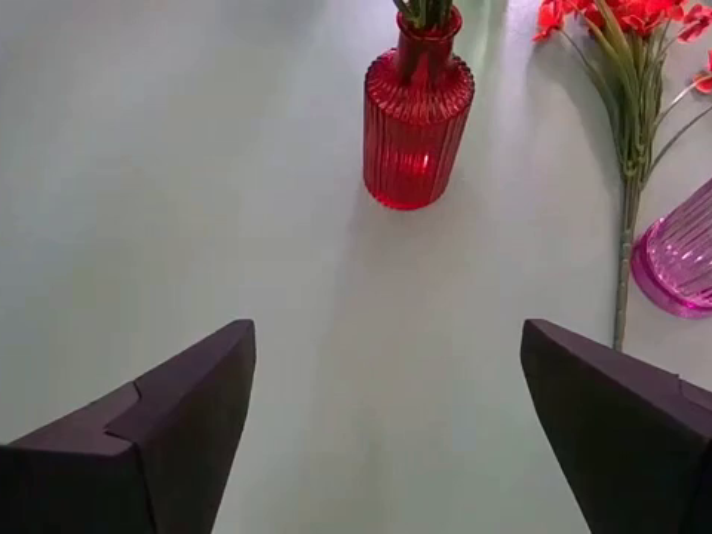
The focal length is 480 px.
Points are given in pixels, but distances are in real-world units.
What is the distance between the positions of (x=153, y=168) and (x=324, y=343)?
0.177 metres

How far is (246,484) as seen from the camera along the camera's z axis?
0.256m

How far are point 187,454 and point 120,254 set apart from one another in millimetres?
274

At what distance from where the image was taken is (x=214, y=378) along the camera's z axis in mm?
81

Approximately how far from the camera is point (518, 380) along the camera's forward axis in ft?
0.911

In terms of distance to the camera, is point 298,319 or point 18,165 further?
point 18,165

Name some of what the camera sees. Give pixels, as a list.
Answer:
- red ribbed glass vase (419, 114)

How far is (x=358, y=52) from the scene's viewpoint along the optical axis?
38.3 cm

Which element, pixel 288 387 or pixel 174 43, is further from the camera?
pixel 174 43

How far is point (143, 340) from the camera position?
0.288 meters

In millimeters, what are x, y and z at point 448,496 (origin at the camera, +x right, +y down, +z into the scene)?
(49, 121, 253)

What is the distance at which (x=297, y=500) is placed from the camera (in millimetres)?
253

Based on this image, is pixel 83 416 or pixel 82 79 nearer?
pixel 83 416

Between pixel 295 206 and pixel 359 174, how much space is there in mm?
51

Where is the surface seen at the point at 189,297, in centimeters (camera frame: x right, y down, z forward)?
(-10.4, 1.9, 29.9)

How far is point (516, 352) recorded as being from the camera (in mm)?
285

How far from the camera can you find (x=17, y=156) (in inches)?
13.50

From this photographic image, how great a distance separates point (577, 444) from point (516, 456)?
7.67 inches
